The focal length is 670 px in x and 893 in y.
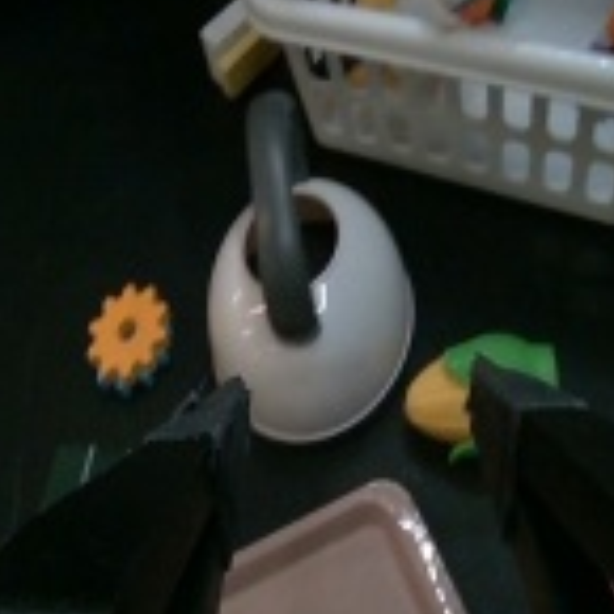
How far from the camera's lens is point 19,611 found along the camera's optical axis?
74 millimetres

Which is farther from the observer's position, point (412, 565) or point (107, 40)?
point (107, 40)

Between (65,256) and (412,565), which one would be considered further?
(65,256)

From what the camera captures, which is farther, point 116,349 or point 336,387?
point 116,349

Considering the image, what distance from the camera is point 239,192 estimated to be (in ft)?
1.600

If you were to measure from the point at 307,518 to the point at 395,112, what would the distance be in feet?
0.646

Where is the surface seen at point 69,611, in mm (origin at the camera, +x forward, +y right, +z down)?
(74, -26, 25)

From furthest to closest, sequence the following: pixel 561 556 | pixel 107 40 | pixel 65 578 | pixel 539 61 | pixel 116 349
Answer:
pixel 107 40 > pixel 116 349 > pixel 539 61 > pixel 561 556 > pixel 65 578

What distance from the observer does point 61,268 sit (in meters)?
0.494

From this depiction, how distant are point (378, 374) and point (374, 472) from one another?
1.61 inches

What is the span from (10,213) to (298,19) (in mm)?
282

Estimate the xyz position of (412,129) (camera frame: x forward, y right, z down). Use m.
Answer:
(0.422, 0.067, -0.085)

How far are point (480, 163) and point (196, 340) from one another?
200mm

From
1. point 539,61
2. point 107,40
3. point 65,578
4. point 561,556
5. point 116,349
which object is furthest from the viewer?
point 107,40

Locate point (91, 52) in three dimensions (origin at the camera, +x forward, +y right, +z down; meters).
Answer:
(0.607, -0.194, -0.172)

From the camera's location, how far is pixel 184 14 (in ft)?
1.985

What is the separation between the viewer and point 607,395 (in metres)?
0.361

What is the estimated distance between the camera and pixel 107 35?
2.014 ft

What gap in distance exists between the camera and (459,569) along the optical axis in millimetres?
337

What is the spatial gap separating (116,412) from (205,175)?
154 millimetres

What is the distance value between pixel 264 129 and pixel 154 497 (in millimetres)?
279

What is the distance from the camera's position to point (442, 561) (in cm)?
33.9

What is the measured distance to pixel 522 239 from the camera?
42.1 centimetres
